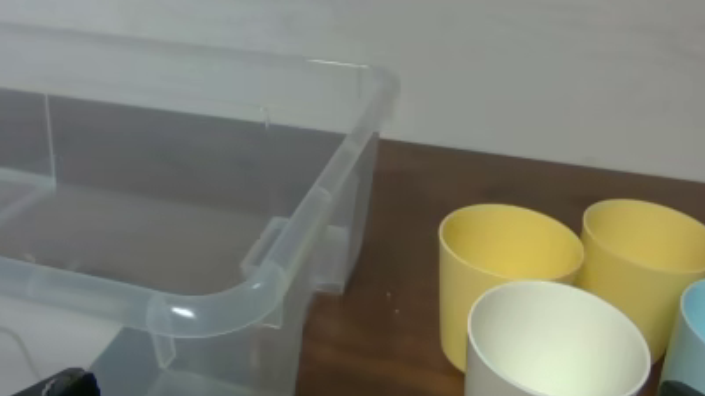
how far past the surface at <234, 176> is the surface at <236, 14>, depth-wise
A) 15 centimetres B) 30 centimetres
A)
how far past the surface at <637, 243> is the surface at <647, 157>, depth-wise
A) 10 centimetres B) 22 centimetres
B)
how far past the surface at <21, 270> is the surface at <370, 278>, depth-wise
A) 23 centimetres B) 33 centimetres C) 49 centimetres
A)
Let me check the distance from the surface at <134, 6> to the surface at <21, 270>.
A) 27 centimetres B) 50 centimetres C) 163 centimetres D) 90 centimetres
B)
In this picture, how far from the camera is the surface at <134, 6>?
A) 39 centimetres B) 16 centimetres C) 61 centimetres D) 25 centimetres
C)
